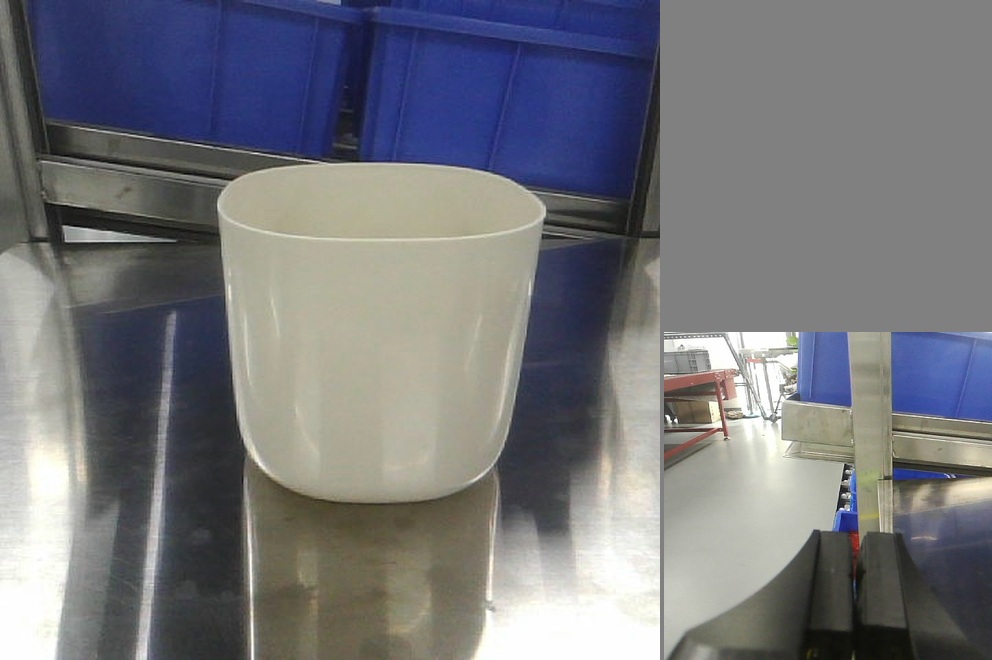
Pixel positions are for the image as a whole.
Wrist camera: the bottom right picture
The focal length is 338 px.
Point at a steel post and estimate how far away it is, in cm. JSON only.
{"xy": [870, 421], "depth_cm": 53.5}
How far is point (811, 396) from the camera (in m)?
0.65
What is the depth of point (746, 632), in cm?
6.3
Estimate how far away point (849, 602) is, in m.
0.08
